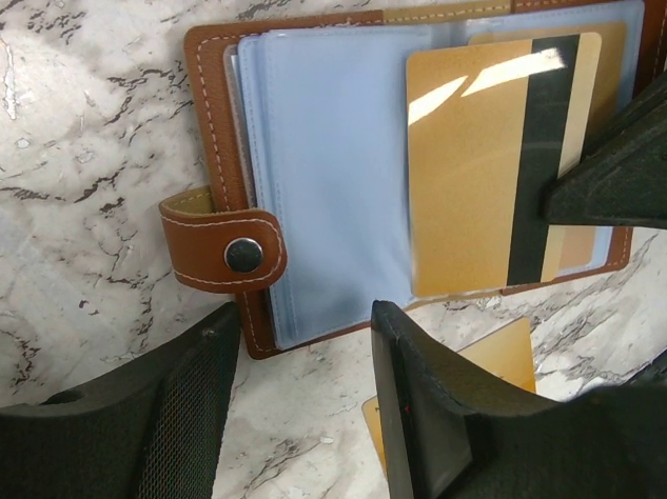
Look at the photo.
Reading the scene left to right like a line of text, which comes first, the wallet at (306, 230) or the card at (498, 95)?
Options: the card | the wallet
the wallet
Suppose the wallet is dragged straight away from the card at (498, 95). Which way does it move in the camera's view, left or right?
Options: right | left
left
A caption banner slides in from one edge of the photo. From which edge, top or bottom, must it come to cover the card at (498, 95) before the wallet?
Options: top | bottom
top
